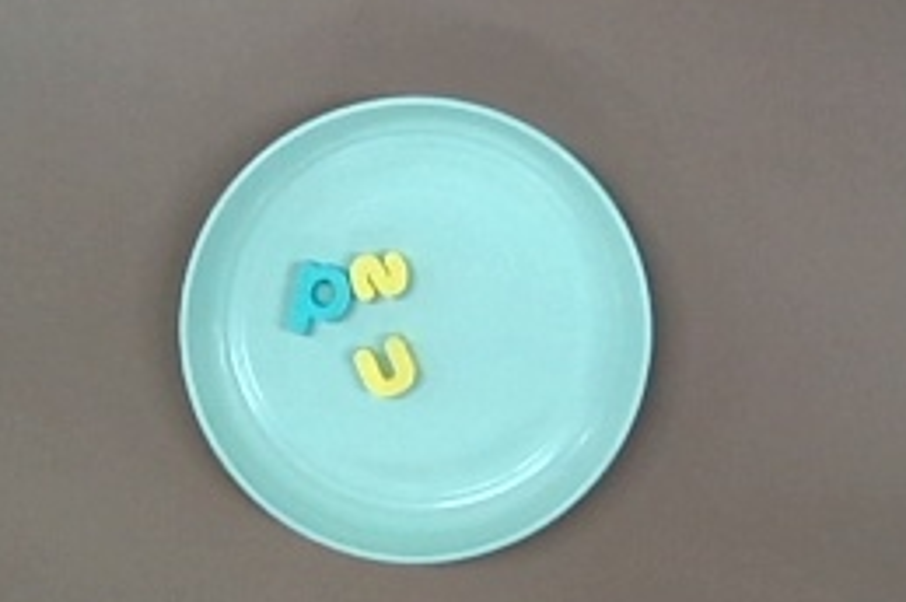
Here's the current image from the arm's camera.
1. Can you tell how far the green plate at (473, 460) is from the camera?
23.4 inches
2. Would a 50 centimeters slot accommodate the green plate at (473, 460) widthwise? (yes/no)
Yes
